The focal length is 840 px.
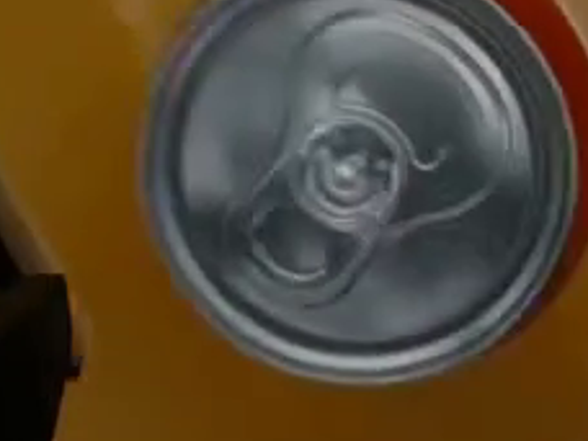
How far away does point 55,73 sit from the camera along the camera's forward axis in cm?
19.9

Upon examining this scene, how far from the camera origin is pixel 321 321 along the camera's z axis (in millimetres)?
117

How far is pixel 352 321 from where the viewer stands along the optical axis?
11.7 centimetres

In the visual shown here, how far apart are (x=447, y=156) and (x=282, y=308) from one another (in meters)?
0.031

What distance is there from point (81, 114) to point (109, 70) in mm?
22

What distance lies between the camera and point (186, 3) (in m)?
0.231

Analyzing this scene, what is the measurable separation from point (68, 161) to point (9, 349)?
10.8 centimetres

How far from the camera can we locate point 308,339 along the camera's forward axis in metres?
0.118

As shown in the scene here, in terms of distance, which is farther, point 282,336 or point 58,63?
point 58,63

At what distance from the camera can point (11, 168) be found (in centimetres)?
17.4

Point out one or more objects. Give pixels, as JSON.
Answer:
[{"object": "red-orange soda can", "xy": [362, 158]}]

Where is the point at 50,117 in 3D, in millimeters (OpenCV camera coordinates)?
(-57, -24, 191)

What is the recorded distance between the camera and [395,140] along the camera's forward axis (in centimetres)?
10.8

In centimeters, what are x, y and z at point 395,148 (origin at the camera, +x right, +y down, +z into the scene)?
(1.3, -0.9, 10.9)

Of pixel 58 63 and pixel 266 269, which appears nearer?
pixel 266 269

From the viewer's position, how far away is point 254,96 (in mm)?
111
